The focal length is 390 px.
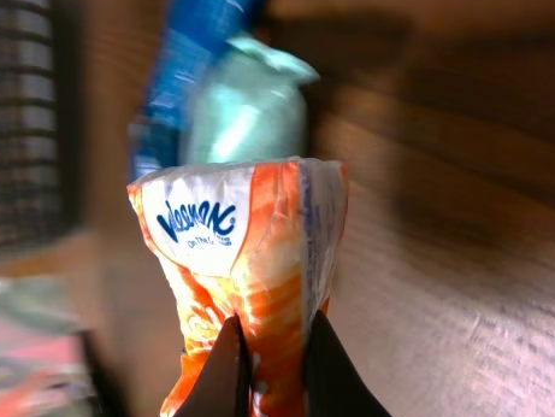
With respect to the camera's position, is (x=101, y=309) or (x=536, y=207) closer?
(x=536, y=207)

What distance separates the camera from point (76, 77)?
0.465m

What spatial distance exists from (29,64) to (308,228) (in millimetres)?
486

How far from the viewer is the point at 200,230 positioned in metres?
0.086

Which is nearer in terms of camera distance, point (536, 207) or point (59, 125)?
point (536, 207)

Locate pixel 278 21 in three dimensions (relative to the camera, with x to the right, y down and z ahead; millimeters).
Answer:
(0, -85, 176)

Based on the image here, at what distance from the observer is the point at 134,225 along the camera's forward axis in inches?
14.89

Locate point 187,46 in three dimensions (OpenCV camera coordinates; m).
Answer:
(-0.043, -0.076, 0.182)

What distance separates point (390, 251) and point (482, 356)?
0.043 metres

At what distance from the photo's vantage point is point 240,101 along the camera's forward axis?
0.152 metres

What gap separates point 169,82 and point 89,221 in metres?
0.413

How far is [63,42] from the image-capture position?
448 millimetres

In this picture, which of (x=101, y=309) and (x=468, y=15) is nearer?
(x=468, y=15)

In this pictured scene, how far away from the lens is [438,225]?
4.98 inches

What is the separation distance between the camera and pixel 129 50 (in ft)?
1.116

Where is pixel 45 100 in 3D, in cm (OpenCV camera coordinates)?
(-27.5, -12.8, 45.1)

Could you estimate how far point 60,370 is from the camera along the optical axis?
981 millimetres

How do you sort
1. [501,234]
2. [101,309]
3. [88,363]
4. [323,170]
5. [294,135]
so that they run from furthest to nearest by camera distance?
[88,363], [101,309], [294,135], [501,234], [323,170]

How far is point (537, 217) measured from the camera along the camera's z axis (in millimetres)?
104

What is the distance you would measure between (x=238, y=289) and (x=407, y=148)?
0.267 ft

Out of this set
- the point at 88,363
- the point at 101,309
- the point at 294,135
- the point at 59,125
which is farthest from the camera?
the point at 88,363

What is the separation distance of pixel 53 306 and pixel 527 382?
1.061 meters

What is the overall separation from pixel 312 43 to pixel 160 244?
11.0 cm
